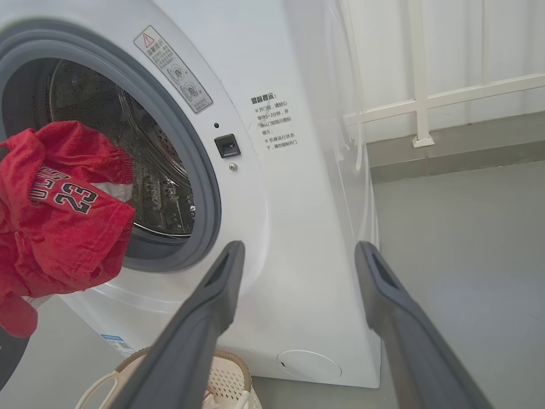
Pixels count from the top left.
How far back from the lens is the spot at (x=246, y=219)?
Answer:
11.8 inches
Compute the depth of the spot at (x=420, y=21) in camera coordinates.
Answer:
26.4 inches
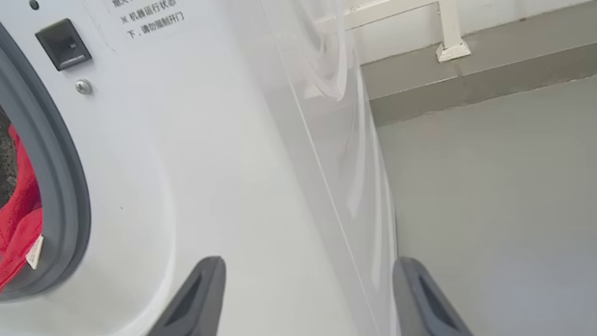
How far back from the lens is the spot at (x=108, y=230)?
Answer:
10.5 inches
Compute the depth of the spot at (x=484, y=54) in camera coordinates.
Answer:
32.3 inches
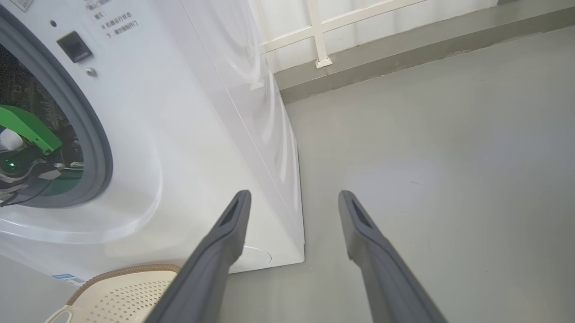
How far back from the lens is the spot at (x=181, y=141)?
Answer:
8.3 inches
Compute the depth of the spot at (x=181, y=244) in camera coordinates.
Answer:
13.4 inches
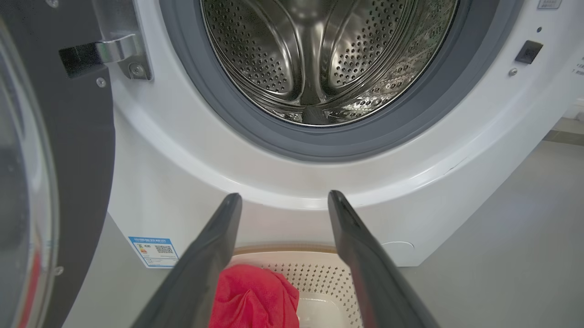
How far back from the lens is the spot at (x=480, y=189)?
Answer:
11.8 inches
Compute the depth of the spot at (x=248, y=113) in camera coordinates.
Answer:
8.8 inches
